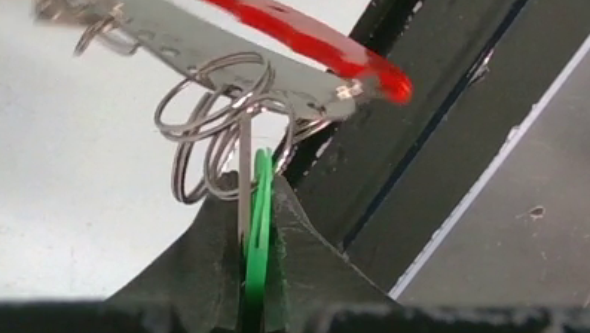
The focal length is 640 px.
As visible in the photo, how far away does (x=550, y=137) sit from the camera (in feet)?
1.474

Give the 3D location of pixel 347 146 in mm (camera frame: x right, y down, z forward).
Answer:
(32, -13, 402)

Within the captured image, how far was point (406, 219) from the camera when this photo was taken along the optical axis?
1.461ft

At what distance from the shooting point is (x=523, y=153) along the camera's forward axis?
0.449 meters

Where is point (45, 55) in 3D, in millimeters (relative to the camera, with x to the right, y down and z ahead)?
(-128, -56, 316)

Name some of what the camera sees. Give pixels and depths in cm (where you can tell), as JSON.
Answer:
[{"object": "keyring", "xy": [281, 26]}, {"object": "green-headed key", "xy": [260, 198], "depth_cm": 11.9}]

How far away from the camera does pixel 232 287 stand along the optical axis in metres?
0.082

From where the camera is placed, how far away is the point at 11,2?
297 mm

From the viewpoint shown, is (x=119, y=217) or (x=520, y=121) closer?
(x=119, y=217)

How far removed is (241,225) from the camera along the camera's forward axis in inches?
4.16

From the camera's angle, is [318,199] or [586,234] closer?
[318,199]

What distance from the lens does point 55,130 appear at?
34.0 cm

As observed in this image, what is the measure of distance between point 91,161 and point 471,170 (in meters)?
0.248

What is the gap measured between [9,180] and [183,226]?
0.351 feet

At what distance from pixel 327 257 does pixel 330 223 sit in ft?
1.108

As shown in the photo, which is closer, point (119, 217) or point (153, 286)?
point (153, 286)

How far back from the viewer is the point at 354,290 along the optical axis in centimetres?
8.2

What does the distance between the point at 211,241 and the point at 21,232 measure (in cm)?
30.7
